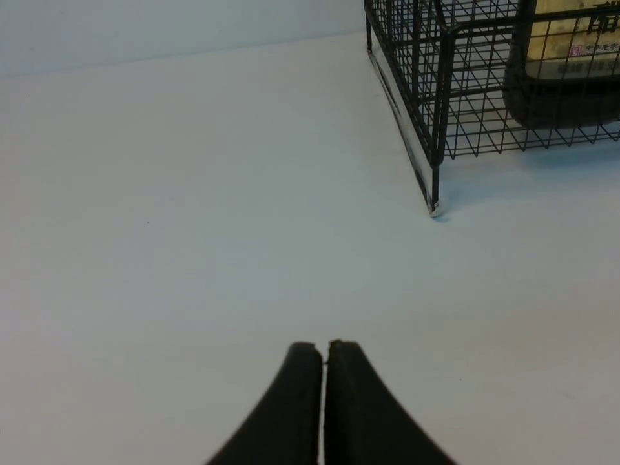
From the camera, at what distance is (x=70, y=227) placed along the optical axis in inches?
14.83

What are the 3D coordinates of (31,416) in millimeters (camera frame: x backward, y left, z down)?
(-274, 130, 86)

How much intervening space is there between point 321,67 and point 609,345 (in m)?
0.342

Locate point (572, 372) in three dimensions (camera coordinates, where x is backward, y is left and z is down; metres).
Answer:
(-0.272, -0.122, 0.065)

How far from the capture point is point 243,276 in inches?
13.13

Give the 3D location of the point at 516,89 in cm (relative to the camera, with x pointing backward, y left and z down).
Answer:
(-33.7, -11.9, -8.2)

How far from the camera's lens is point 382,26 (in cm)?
46.4

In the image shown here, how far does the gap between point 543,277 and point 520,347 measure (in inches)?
2.03

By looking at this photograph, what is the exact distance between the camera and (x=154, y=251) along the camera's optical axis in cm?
35.4

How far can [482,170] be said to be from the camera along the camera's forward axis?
39.4 cm

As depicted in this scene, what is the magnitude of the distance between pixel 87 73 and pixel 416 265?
0.380 meters

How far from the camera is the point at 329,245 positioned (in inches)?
13.71

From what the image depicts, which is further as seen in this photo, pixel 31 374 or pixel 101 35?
pixel 101 35

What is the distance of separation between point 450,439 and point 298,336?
0.292ft

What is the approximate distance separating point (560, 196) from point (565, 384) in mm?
143

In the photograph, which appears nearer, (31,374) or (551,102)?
(31,374)

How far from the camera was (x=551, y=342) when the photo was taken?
11.22 inches

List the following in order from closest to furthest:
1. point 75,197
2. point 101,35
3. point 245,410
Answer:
point 245,410 < point 75,197 < point 101,35

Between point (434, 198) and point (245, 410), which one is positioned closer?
point (245, 410)

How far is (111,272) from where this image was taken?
343mm

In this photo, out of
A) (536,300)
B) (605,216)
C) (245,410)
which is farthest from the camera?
(605,216)

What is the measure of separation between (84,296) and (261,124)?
0.645 ft

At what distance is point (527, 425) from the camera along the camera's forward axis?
253 mm
